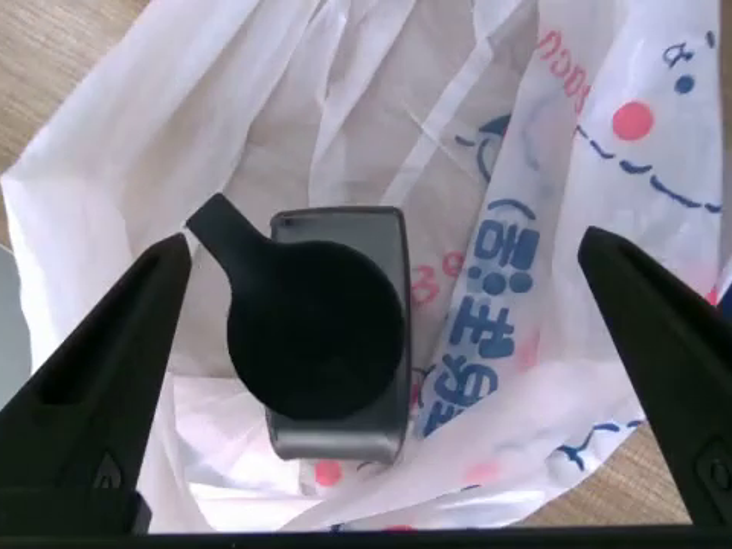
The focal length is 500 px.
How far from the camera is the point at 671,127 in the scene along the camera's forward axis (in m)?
0.14

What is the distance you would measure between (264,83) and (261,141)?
2.5 cm

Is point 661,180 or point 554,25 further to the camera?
point 554,25

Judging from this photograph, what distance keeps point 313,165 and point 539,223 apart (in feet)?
0.29

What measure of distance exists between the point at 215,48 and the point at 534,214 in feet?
0.48

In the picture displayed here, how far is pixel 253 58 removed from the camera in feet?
0.68

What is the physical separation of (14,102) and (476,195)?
218mm

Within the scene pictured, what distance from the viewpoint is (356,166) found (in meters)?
0.20

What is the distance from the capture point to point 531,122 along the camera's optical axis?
7.06 inches

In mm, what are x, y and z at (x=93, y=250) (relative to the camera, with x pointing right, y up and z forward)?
(-93, 8, 166)

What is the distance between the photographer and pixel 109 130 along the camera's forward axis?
0.18 metres

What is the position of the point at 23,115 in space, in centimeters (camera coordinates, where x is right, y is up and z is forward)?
(-16.1, 7.5, 22.6)

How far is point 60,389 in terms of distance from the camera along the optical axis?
0.07 meters

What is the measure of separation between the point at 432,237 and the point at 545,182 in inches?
1.83

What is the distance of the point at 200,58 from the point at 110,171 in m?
0.06

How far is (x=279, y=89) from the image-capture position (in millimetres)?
206

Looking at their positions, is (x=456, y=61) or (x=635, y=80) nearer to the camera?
(x=635, y=80)

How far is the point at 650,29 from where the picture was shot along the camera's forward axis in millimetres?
140

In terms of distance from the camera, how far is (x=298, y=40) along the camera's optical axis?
208mm

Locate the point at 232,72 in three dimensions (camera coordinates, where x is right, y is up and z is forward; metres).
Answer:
(-0.056, 0.085, 0.207)
